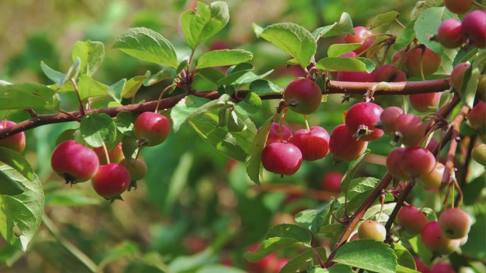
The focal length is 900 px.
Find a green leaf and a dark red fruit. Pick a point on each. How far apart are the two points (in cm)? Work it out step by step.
Green leaf: at (257, 151), depth: about 49.0 cm
Dark red fruit: at (74, 162), depth: about 47.9 cm
Difference across the image: about 9.7 cm
Depth difference = 49.0 - 47.9 = 1.1 cm
Distance = sqrt(difference across the image^2 + depth difference^2) = sqrt(9.7^2 + 1.1^2) = 9.8 cm
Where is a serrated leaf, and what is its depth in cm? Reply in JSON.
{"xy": [147, 46], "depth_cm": 48.4}
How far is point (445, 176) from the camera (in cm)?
44.4
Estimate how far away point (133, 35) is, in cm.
48.2
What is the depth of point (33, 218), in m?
0.503
